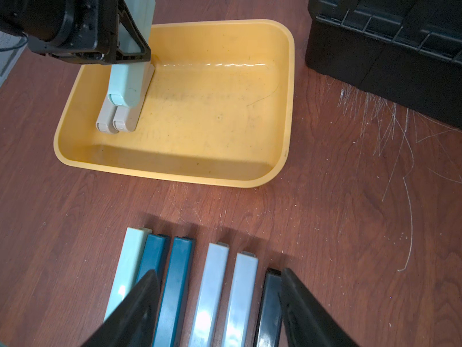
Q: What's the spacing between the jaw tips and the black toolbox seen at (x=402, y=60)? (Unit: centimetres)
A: 31.6 centimetres away.
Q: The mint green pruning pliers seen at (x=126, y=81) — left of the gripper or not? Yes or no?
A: yes
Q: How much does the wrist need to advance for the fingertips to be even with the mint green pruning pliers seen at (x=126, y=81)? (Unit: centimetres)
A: 20.3 centimetres.
